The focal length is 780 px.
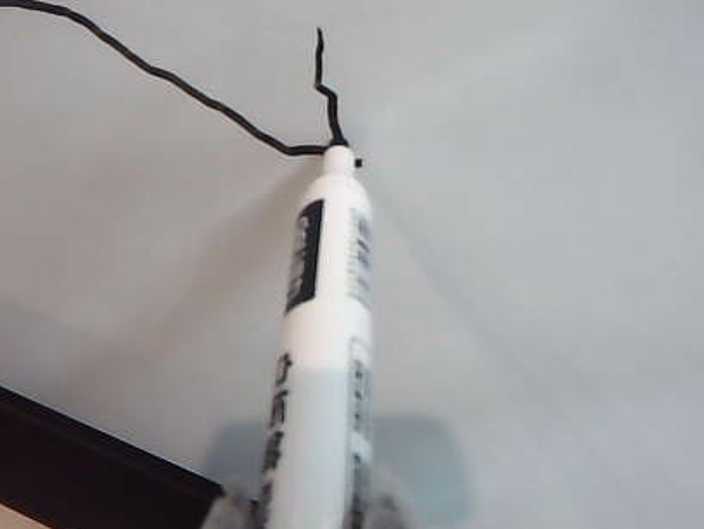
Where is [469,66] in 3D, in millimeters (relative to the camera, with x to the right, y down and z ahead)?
(23, -39, 154)

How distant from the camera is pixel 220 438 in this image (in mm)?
267

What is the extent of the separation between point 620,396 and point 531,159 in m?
0.066

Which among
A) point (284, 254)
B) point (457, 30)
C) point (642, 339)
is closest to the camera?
point (457, 30)

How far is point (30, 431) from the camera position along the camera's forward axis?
29.7 centimetres

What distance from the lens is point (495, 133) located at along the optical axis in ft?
0.526

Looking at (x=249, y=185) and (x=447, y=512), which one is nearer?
(x=249, y=185)

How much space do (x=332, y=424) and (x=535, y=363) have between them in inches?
3.89

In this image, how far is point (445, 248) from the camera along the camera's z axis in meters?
0.183

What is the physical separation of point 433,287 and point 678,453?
0.071 meters

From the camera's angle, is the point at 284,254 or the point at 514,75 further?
the point at 284,254

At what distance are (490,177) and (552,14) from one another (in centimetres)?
3.8

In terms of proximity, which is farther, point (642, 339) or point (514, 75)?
point (642, 339)

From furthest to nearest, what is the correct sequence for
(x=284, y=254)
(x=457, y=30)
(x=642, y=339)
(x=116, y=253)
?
(x=116, y=253)
(x=284, y=254)
(x=642, y=339)
(x=457, y=30)

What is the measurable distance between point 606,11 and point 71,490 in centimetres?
24.0

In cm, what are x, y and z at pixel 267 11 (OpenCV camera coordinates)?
(-1.8, -5.4, 16.5)

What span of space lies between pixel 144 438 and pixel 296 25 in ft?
0.579

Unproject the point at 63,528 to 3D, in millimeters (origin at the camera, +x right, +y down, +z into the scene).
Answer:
(-96, 88, 276)

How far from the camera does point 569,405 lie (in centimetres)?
19.6

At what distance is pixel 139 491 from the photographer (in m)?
0.288

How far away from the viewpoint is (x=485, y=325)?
0.631 ft

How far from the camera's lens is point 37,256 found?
0.818ft

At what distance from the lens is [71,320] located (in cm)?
26.2
